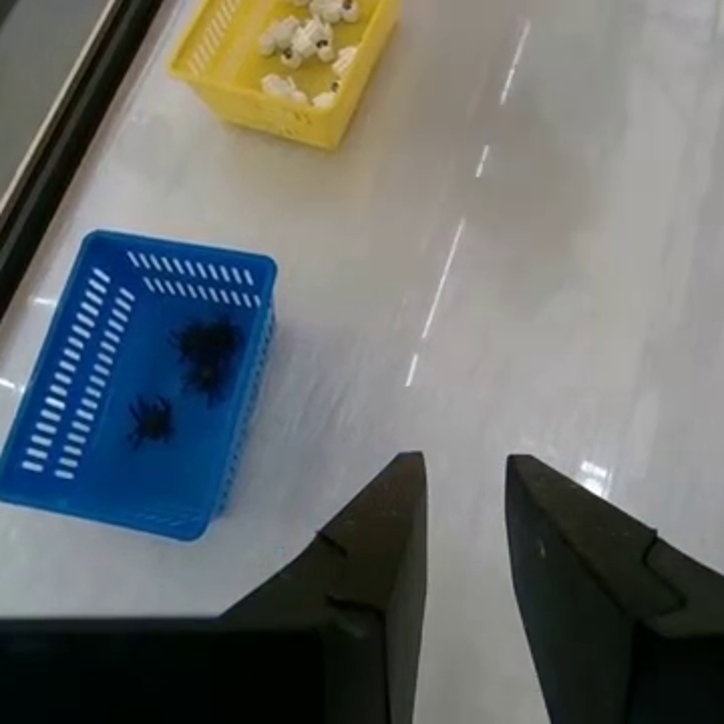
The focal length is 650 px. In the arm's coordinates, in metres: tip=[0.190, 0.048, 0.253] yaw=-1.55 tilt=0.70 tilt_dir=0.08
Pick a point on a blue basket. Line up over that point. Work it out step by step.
Blue basket: at (141, 383)
Going straight down, the gripper lands at: (454, 566)
Gap right in the image ≈ -0.185 m
Gap up in the image ≈ 0.106 m
Image right, in the arm's axes = (cos(yaw), sin(yaw)) = (cos(-1.55), sin(-1.55)) = (0.021, -1.000)
Image up, in the arm's axes = (-sin(yaw), cos(yaw)) = (1.000, 0.021)
Move = gap right · image right + gap up · image up = -0.185 · (0.021, -1.000) + 0.106 · (1.000, 0.021) = (0.102, 0.187) m
New position = tip + move = (0.190, 0.048) + (0.102, 0.187) = (0.292, 0.235) m
Length of the move = √(0.102² + 0.187²) = 0.213 m
Already lined up (within 0.02 m)? 0.213 ≥ 0.02, so no
